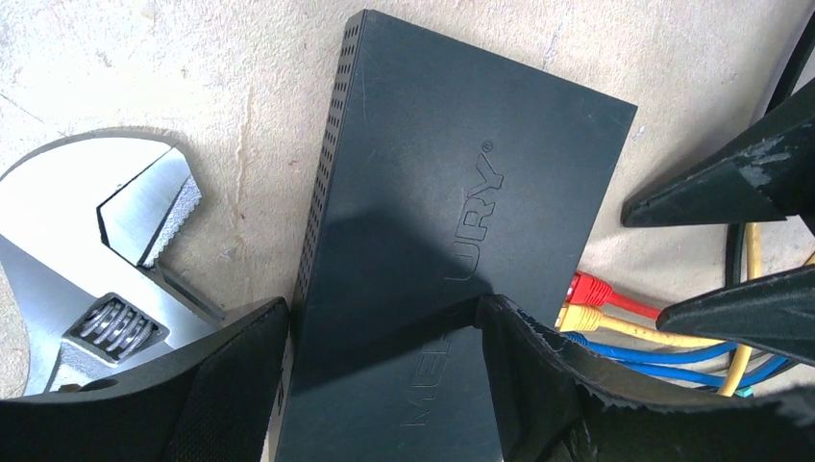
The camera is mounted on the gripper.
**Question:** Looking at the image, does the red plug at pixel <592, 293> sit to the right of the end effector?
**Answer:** yes

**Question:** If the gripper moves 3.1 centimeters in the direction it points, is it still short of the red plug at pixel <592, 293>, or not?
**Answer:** no

